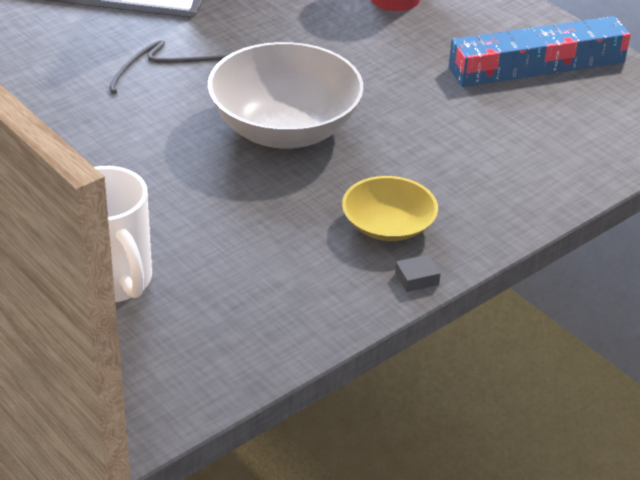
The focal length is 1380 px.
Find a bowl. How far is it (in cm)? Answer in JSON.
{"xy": [389, 207], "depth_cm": 129.8}
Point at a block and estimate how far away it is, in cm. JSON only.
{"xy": [417, 273], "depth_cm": 121.2}
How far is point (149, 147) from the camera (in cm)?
136.4
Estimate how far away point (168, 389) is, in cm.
111.6
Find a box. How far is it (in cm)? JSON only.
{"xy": [538, 51], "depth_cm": 146.3}
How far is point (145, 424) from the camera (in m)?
1.086
